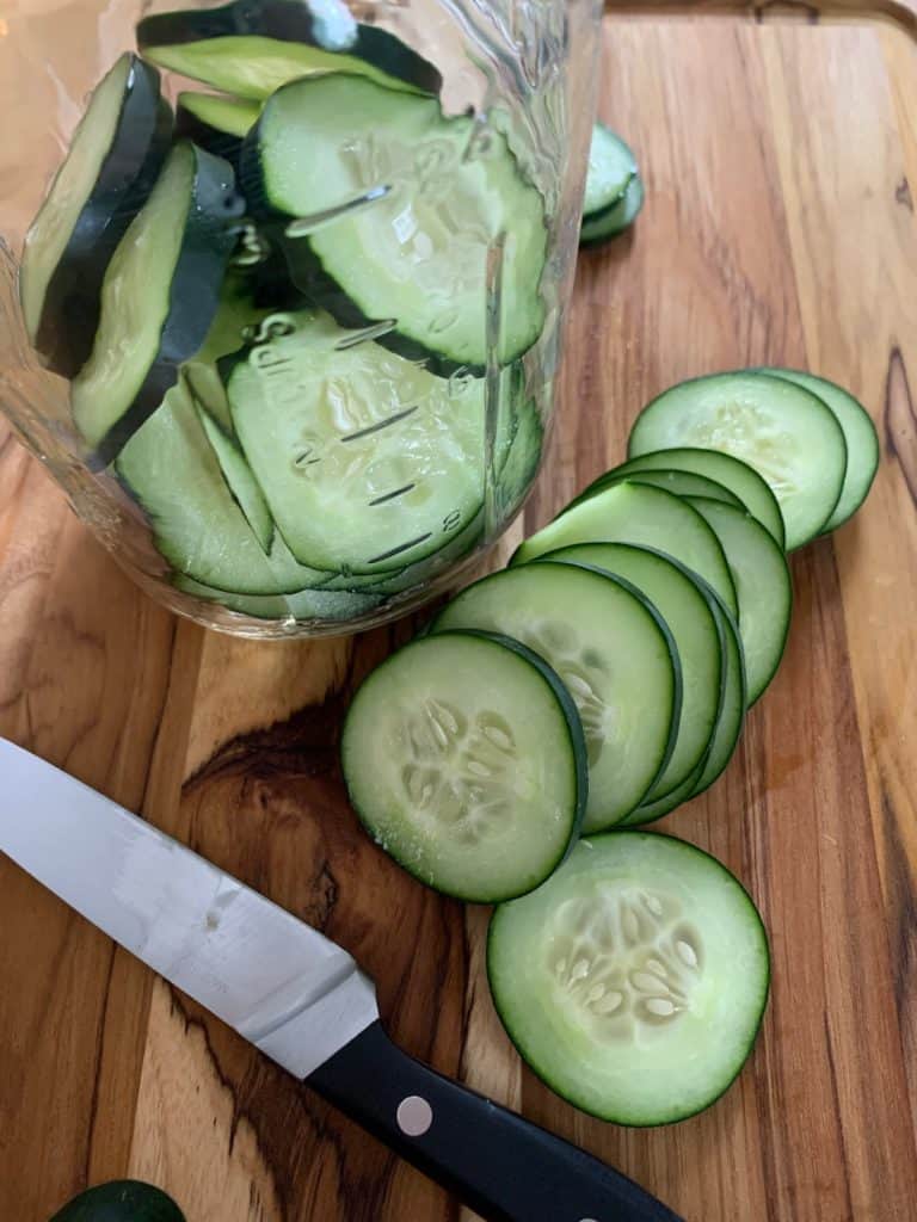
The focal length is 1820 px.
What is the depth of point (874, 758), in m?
0.340
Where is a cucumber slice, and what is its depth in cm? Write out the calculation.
Location: (91, 210)
Edge pixels: (42, 355), (142, 63)
Span in pixels = sqrt((142 - 42)**2 + (355 - 63)**2) = 309 px
True span ~ 4.9 cm
Distance = focal length * true span / span in pixels = 1820 * 4.9 / 309 = 28.9 cm
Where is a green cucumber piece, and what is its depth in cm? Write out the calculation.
Location: (633, 977)
Edge pixels: (611, 833), (653, 1122)
Span in pixels = sqrt((653 - 611)**2 + (1122 - 833)**2) = 292 px
True span ~ 4.9 cm
Distance = focal length * true span / span in pixels = 1820 * 4.9 / 292 = 30.5 cm
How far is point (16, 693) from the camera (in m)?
0.352
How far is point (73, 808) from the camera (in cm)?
32.2
